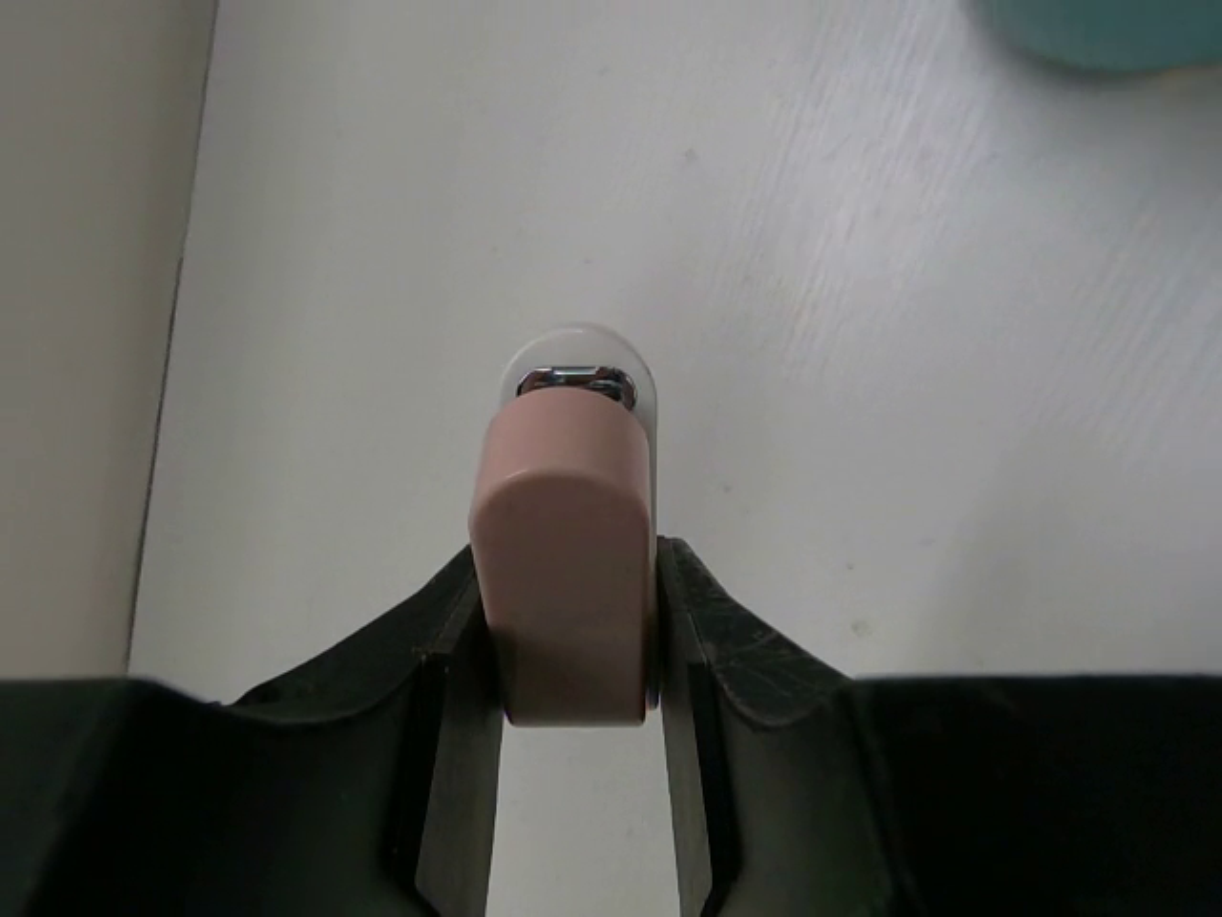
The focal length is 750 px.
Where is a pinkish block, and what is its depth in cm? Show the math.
Position in the image: (564, 554)
Opposite edges: (468, 526), (655, 526)
Apparent size = 655 - 468 = 187 px
True size ~ 2.2 cm
Depth = focal length * true size / apparent size = 750 * 2.2 / 187 = 8.8 cm
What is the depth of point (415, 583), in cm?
45.6
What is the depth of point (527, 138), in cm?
37.8
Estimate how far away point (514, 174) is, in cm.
38.5
